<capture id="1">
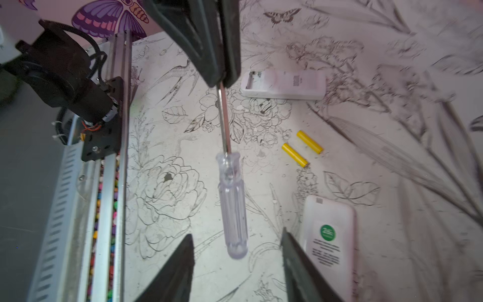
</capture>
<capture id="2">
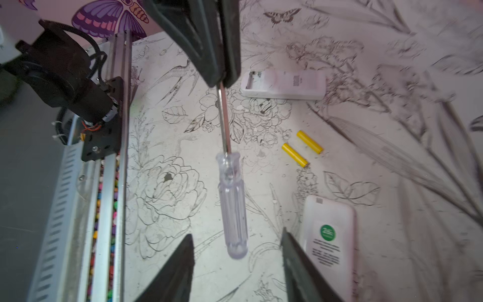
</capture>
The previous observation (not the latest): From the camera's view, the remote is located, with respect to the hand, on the right.
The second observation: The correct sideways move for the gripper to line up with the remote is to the right.
